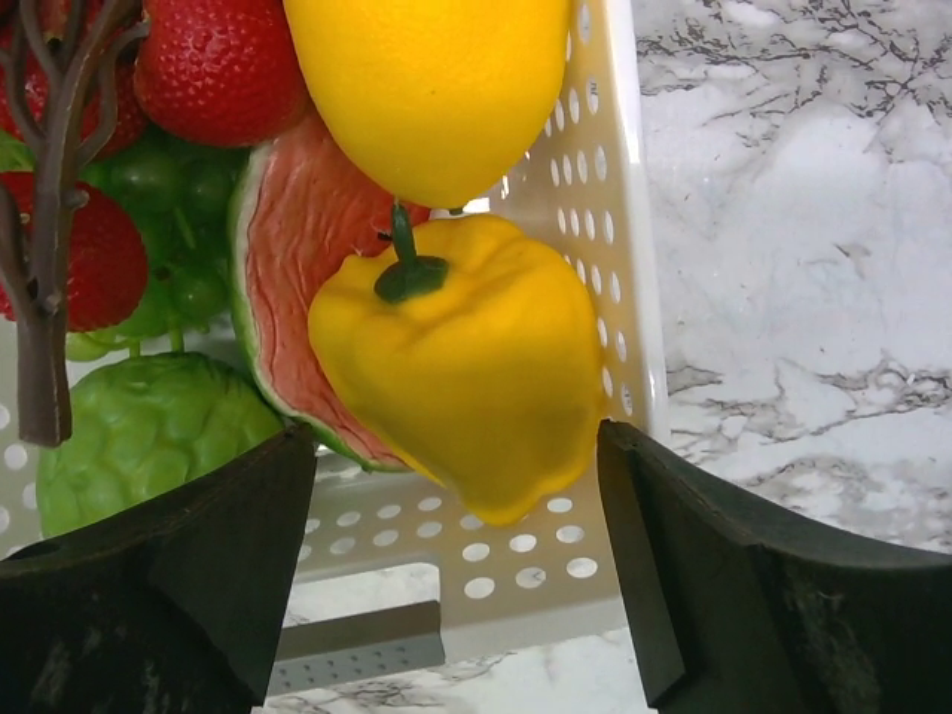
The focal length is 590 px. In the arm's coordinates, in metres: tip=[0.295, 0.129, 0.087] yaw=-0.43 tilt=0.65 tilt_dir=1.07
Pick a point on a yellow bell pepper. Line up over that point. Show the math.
Yellow bell pepper: pixel (461, 350)
Going straight down, the gripper lands at: (457, 437)
Offset right in the image ~ 0.002 m
Offset up in the image ~ 0.024 m
Image right, in the arm's axes = (cos(yaw), sin(yaw)) = (cos(-0.43), sin(-0.43)) = (0.909, -0.417)
Image up, in the arm's axes = (-sin(yaw), cos(yaw)) = (0.417, 0.909)
Move = offset right * image right + offset up * image up = 0.002 * (0.909, -0.417) + 0.024 * (0.417, 0.909) = (0.012, 0.021) m
New position = tip + move = (0.295, 0.129) + (0.012, 0.021) = (0.307, 0.150) m
Distance to move = sqrt(0.012**2 + 0.021**2) = 0.024 m
Lined up before the move (within 0.02 m)? 0.024 >= 0.02, so no
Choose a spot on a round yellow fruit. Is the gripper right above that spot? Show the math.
Round yellow fruit: pixel (435, 92)
Going straight down, the gripper lands at: (457, 437)
Offset right in the image ~ -0.003 m
Offset up in the image ~ 0.081 m
Image right, in the arm's axes = (cos(yaw), sin(yaw)) = (cos(-0.43), sin(-0.43)) = (0.909, -0.417)
Image up, in the arm's axes = (-sin(yaw), cos(yaw)) = (0.417, 0.909)
Move = offset right * image right + offset up * image up = -0.003 * (0.909, -0.417) + 0.081 * (0.417, 0.909) = (0.031, 0.075) m
New position = tip + move = (0.295, 0.129) + (0.031, 0.075) = (0.326, 0.204) m
Distance to move = sqrt(0.031**2 + 0.075**2) = 0.081 m
Lined up (within 0.02 m)? 0.081 >= 0.02, so no
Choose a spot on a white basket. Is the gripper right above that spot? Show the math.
White basket: pixel (576, 192)
Going straight down, the gripper lands at: (457, 437)
Offset right in the image ~ 0.033 m
Offset up in the image ~ 0.062 m
Image right, in the arm's axes = (cos(yaw), sin(yaw)) = (cos(-0.43), sin(-0.43)) = (0.909, -0.417)
Image up, in the arm's axes = (-sin(yaw), cos(yaw)) = (0.417, 0.909)
Move = offset right * image right + offset up * image up = 0.033 * (0.909, -0.417) + 0.062 * (0.417, 0.909) = (0.056, 0.043) m
New position = tip + move = (0.295, 0.129) + (0.056, 0.043) = (0.351, 0.172) m
Distance to move = sqrt(0.056**2 + 0.043**2) = 0.071 m
Lined up (within 0.02 m)? 0.071 >= 0.02, so no
